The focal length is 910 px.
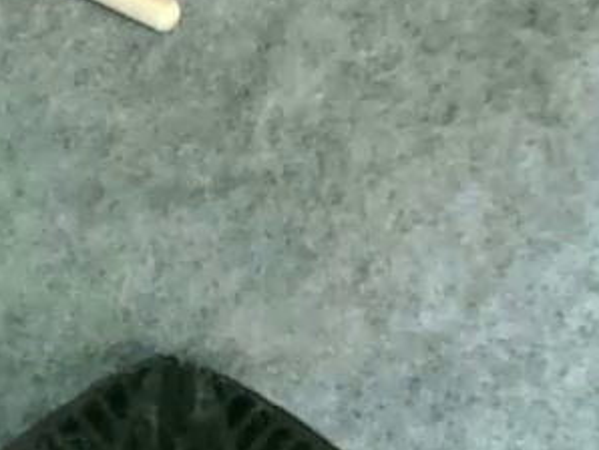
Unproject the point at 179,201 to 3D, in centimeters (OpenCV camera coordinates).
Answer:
(-2.0, -0.4, 15.2)

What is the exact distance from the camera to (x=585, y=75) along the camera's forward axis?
6.07 inches

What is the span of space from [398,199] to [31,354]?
0.07 metres

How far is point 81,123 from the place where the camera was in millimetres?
154

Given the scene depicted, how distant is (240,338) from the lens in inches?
5.84

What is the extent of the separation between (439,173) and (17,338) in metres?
0.07

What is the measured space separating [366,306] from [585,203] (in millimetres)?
38

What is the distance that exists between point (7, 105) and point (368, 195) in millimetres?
64

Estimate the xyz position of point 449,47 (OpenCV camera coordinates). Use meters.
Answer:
(0.025, -0.030, 0.155)

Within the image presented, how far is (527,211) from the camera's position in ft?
0.50

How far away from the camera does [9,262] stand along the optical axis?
15.0 cm

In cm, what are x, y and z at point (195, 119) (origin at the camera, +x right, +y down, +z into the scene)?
(-1.7, -1.8, 15.4)

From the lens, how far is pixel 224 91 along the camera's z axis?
15.4cm

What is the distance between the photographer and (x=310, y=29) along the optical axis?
0.16 m

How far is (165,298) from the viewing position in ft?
0.49

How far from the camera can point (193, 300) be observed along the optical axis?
149 mm
